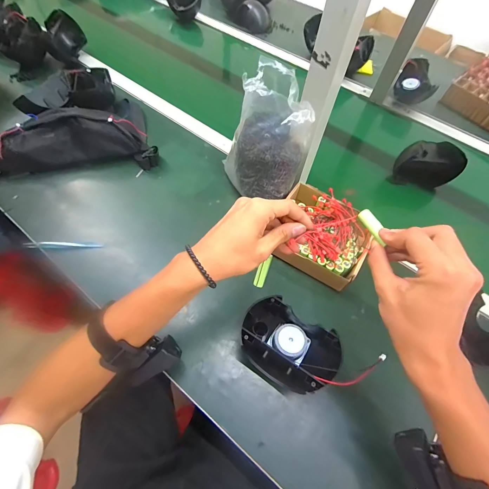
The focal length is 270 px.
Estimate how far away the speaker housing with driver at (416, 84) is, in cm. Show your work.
Edge pixels: (416, 58), (416, 104)
Actual span ≈ 12.6 cm
Span in pixels = 104 - 58 = 46 px
Distance from the camera = focal length · actual span / span in pixels = 270 · 12.6 / 46 = 74.0 cm
